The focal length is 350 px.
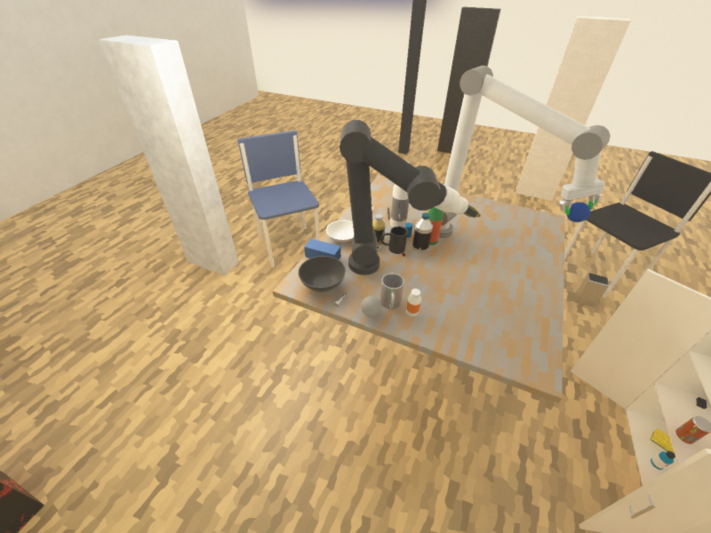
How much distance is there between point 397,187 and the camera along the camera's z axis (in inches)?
57.58

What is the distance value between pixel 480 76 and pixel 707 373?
1493mm

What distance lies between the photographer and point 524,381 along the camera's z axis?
100.8cm

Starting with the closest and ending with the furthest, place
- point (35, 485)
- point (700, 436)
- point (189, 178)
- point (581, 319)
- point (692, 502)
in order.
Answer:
1. point (692, 502)
2. point (700, 436)
3. point (35, 485)
4. point (189, 178)
5. point (581, 319)

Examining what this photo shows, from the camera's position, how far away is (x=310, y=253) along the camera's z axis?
4.578ft

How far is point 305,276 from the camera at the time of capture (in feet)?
4.26

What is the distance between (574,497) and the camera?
1.53 meters

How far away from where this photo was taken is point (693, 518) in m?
1.20

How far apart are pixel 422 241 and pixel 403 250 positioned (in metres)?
0.09

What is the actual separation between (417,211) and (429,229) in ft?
1.10

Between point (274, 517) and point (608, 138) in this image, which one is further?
point (274, 517)

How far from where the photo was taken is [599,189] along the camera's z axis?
1071mm

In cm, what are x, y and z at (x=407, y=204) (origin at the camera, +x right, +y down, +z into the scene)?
(22.7, -27.0, 151.2)

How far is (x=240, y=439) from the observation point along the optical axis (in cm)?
169.8

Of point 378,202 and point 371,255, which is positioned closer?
point 371,255

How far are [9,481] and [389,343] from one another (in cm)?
184.9

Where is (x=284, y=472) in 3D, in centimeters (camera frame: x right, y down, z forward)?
(-32.5, 94.5, 159.1)

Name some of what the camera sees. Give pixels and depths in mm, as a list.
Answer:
- bottle (379, 227): 1432 mm
- ball (371, 306): 1138 mm
- mug (396, 241): 1402 mm
- box (322, 250): 1370 mm
